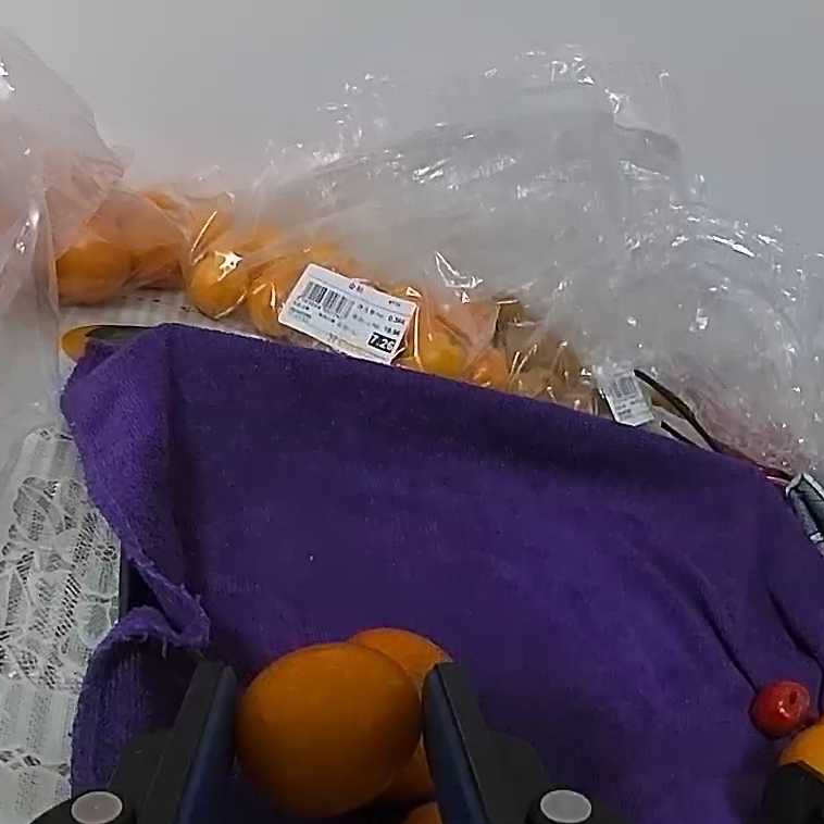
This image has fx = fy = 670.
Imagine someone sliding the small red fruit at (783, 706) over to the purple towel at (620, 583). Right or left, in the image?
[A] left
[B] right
A
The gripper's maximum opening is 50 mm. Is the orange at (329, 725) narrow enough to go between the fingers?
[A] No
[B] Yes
B
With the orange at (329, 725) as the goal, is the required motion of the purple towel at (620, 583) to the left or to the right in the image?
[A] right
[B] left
B
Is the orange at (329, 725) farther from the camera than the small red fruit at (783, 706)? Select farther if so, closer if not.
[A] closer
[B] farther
A
